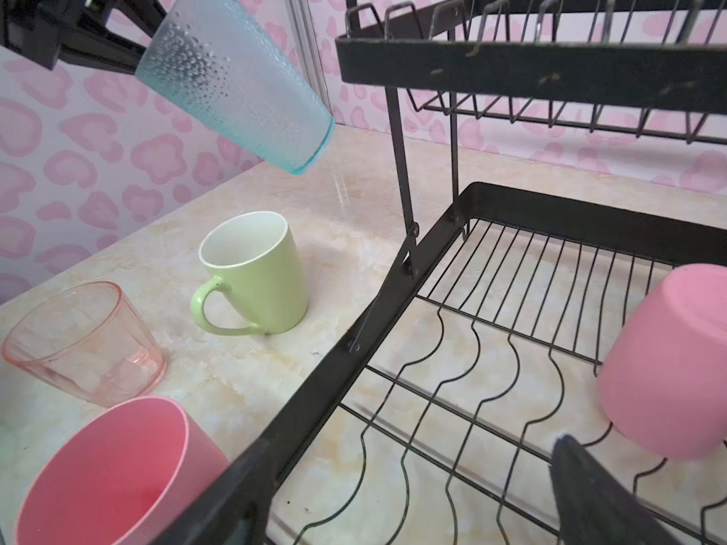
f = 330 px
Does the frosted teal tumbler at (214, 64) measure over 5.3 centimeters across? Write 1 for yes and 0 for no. 1
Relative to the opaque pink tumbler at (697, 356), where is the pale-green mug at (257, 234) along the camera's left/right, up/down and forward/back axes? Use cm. Left 31.4 centimeters, up 7.8 centimeters and forward 18.0 centimeters.
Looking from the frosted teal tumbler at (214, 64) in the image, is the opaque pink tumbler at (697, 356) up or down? Down.
